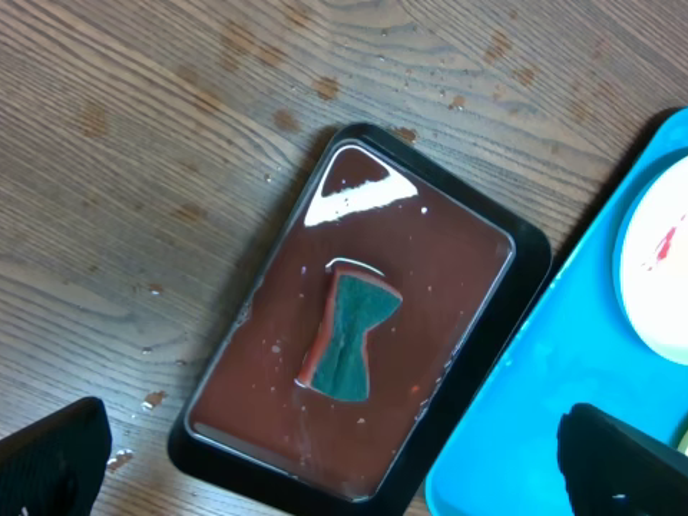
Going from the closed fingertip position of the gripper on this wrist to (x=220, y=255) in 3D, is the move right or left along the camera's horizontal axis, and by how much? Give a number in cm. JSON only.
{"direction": "left", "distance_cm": 8.8}

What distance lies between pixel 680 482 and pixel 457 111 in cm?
32.6

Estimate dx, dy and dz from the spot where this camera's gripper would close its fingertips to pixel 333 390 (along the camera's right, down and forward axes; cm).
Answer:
(-0.6, 6.8, 26.3)

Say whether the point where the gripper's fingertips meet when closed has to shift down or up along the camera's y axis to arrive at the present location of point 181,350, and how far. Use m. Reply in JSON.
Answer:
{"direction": "down", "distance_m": 0.035}

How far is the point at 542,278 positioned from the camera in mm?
357

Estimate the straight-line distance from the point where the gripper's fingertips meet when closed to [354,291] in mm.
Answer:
255

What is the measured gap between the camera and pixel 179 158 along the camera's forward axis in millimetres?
323

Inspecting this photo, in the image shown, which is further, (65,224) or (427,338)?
(427,338)

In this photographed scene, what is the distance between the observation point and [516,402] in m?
0.401

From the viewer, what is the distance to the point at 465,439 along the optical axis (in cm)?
39.7

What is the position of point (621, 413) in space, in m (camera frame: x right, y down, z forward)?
(0.252, 0.141, 0.423)

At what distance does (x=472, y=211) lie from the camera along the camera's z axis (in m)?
0.365

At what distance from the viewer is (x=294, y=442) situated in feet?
1.204

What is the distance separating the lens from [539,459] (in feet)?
1.359

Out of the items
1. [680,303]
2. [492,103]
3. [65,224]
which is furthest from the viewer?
[680,303]

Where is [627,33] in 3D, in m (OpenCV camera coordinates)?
(0.225, -0.178, 0.371)

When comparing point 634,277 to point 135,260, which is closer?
point 135,260

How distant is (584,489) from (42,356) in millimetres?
352

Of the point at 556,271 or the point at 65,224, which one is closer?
the point at 65,224

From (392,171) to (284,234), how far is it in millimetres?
93

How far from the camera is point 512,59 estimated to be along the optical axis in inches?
14.04

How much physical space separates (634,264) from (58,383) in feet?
1.525

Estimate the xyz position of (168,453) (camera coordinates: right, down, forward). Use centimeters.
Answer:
(-12.6, 14.0, 32.9)

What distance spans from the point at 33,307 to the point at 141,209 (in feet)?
0.331

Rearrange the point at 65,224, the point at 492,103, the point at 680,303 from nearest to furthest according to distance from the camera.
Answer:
the point at 65,224
the point at 492,103
the point at 680,303

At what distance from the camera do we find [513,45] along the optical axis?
1.165 ft

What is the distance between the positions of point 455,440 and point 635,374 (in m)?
0.177
